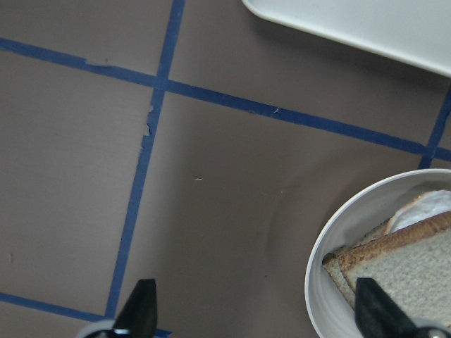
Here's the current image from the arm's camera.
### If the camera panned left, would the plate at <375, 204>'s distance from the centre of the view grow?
Yes.

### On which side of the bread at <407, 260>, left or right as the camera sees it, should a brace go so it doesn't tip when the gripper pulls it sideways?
Left.

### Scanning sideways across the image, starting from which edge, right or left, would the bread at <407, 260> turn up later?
Left.

